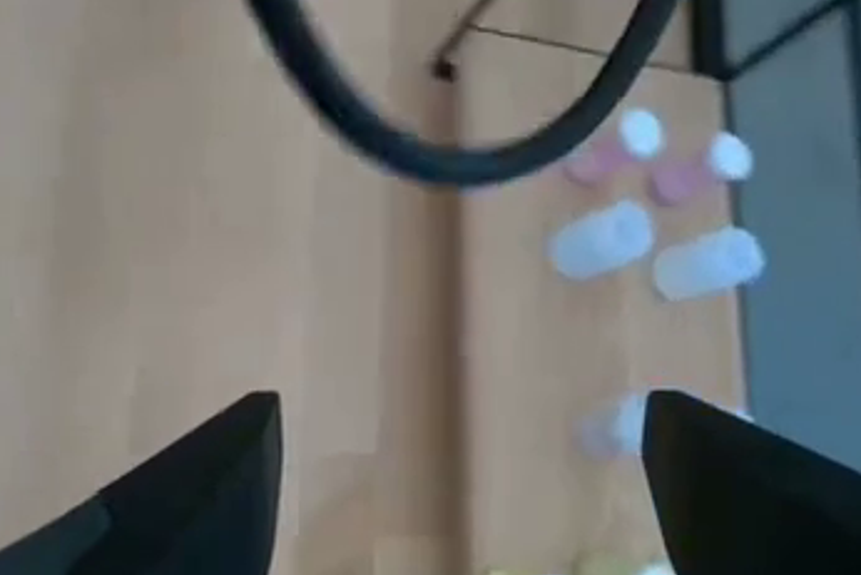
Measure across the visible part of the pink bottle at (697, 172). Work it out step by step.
True size ~ 6.5 cm
Endpoints: (653, 195), (748, 147)
Size in the image = sqrt((748 - 653)**2 + (195 - 147)**2) = 106 px
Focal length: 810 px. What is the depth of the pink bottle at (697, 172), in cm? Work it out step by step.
Distance = focal length * true size / size in the image = 810 * 6.5 / 106 = 49.7 cm
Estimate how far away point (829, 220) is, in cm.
188.6
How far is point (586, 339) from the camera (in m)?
0.484
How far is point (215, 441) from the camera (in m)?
0.089
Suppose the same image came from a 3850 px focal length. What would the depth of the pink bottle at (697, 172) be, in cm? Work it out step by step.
Distance = focal length * true size / size in the image = 3850 * 6.5 / 106 = 236.1 cm
